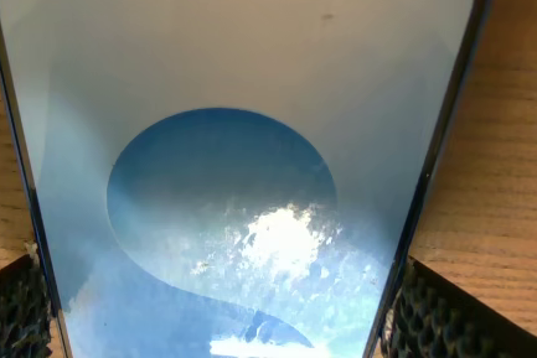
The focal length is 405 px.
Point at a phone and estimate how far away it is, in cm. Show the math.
Pixel: (232, 98)
Endpoints: (13, 136), (445, 136)
Apparent size = 445 − 13 = 432 px
Real size ≈ 7.5 cm
Depth = focal length × real size ÷ apparent size = 405 × 7.5 ÷ 432 = 7.0 cm
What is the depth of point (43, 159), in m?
0.072
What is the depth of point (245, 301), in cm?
8.4
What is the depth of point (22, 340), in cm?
8.7
